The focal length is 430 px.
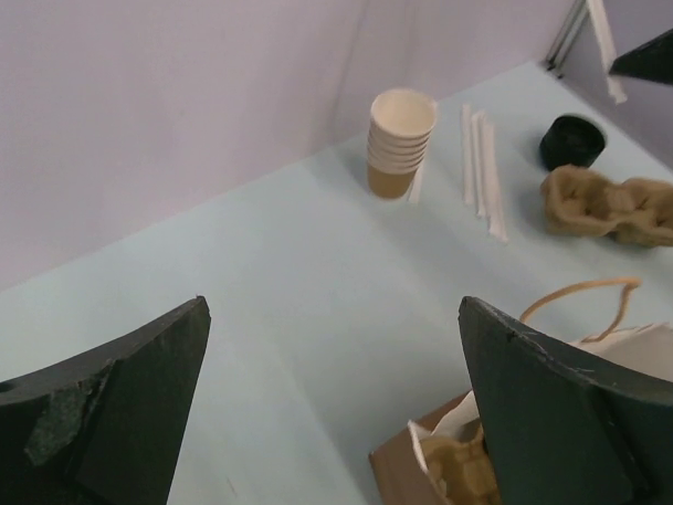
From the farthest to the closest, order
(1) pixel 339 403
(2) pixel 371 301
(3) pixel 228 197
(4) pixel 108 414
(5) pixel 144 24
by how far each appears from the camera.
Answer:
(3) pixel 228 197 > (2) pixel 371 301 > (1) pixel 339 403 > (5) pixel 144 24 > (4) pixel 108 414

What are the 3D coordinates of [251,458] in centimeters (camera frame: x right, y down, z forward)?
(-10.0, 24.1, 50.1)

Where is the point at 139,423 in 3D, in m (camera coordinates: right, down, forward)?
(-0.045, 0.039, 0.098)

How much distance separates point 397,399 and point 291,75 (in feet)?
1.47

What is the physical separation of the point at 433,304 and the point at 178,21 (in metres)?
0.46

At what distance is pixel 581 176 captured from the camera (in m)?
0.65

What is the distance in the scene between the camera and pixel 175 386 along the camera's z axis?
120 mm

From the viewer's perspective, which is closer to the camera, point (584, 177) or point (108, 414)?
point (108, 414)

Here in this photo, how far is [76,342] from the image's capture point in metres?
0.56

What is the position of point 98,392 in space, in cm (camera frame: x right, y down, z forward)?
(-4.6, 2.7, 8.2)

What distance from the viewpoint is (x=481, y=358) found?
0.418 feet

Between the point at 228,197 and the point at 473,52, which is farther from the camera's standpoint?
the point at 473,52

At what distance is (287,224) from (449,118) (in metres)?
0.37

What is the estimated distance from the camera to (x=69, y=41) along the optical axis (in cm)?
41.1

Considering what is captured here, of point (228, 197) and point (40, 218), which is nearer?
point (40, 218)

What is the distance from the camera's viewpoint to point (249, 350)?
0.57 metres

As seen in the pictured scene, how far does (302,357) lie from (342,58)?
419mm

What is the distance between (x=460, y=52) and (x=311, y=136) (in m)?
0.30

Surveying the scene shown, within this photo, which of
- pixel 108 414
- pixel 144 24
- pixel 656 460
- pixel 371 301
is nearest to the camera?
pixel 656 460

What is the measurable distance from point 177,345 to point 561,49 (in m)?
1.03

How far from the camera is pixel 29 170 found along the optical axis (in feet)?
1.59

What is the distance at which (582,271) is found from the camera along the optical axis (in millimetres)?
642

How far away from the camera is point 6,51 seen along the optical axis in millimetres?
390
